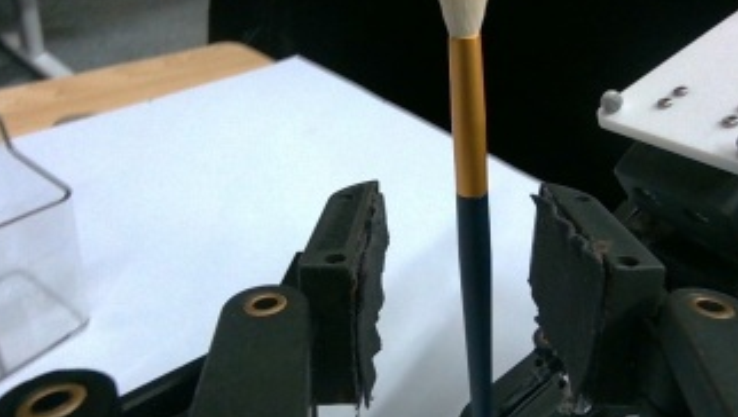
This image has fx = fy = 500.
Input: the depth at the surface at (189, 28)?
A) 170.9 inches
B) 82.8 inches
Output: B
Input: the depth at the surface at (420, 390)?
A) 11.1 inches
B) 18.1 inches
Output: A
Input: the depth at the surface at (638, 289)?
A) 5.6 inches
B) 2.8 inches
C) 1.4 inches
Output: B
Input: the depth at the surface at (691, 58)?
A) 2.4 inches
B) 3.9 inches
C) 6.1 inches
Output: C
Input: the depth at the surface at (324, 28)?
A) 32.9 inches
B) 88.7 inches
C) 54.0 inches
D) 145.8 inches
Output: C
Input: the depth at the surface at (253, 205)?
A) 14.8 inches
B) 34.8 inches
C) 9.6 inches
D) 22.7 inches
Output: A
